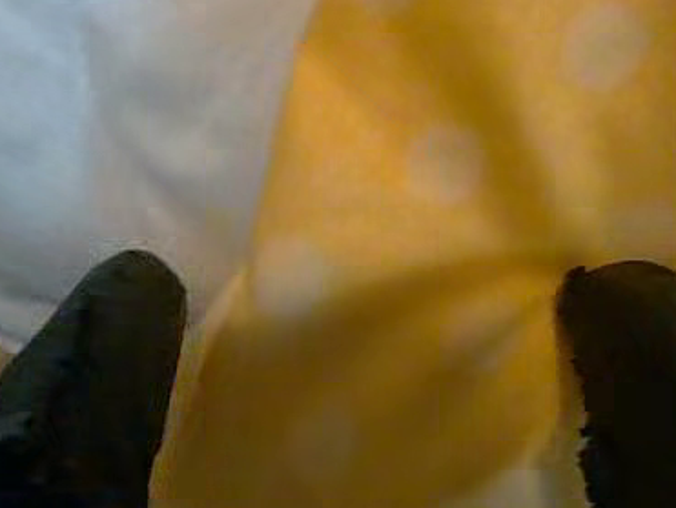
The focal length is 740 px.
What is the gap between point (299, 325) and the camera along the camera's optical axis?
0.342 ft

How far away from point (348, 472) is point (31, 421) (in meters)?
0.058

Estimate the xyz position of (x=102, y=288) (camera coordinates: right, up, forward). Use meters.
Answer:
(-0.029, -0.004, 0.089)

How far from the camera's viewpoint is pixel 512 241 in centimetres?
9.9

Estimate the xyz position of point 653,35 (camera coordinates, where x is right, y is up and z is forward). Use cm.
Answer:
(3.7, 2.6, 8.5)

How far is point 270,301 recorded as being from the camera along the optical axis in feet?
0.344

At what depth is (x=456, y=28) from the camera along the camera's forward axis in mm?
89

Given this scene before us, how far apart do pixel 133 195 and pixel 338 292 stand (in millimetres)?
41

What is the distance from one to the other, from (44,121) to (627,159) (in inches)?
3.52

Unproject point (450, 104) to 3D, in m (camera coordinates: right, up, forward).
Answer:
(0.014, 0.019, 0.093)

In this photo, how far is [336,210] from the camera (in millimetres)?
99

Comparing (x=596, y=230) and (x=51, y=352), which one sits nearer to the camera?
(x=51, y=352)

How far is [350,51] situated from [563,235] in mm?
38

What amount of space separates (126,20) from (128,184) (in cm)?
2.6

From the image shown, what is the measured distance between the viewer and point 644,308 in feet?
0.280

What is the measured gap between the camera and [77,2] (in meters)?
0.112

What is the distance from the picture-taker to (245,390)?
11.0cm

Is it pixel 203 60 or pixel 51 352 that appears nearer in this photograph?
pixel 51 352

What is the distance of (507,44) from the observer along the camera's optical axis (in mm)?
88

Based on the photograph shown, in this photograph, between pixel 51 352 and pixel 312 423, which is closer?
pixel 51 352

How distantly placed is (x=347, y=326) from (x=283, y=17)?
0.147ft
